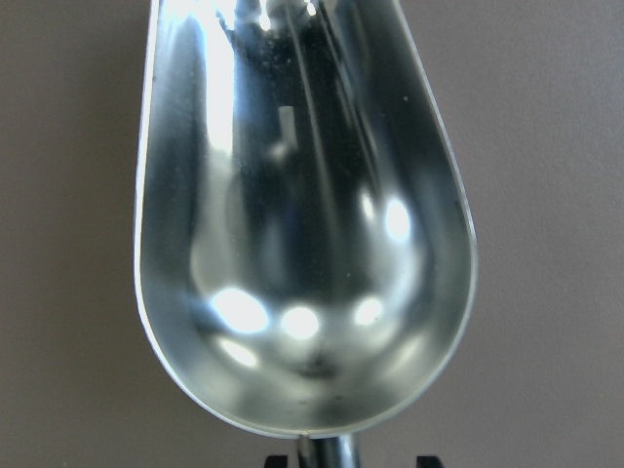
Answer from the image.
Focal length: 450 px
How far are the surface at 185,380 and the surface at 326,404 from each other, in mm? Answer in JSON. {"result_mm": 45}
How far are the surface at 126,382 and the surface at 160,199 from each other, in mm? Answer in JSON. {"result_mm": 82}
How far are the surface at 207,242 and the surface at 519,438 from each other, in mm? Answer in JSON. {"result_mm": 144}
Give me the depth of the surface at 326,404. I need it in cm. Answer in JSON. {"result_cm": 14.0}
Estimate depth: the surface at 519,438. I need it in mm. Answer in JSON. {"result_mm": 179}
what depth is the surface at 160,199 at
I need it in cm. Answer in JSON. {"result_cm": 15.2}
